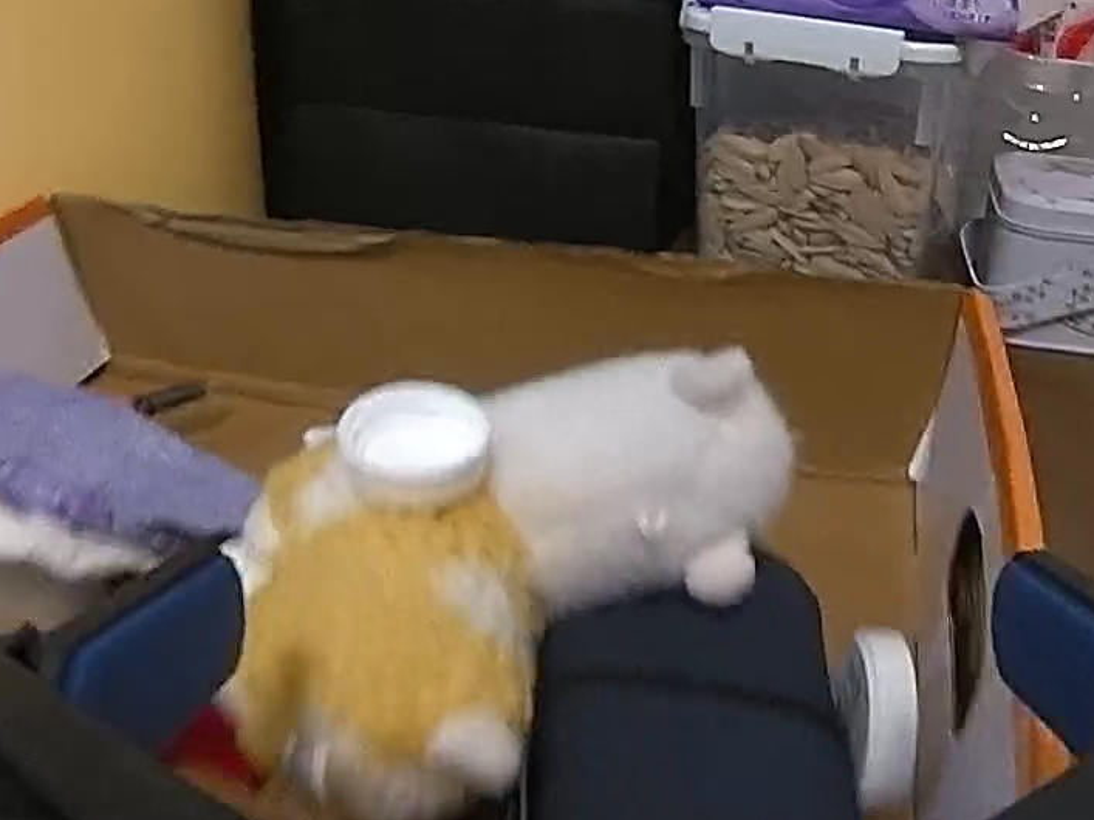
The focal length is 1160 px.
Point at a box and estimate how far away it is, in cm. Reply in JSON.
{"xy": [830, 129], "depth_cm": 45.0}
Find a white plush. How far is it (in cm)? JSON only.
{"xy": [632, 471], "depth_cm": 23.2}
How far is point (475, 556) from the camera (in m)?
0.212
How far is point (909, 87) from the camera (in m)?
0.424
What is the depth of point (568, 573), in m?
0.232
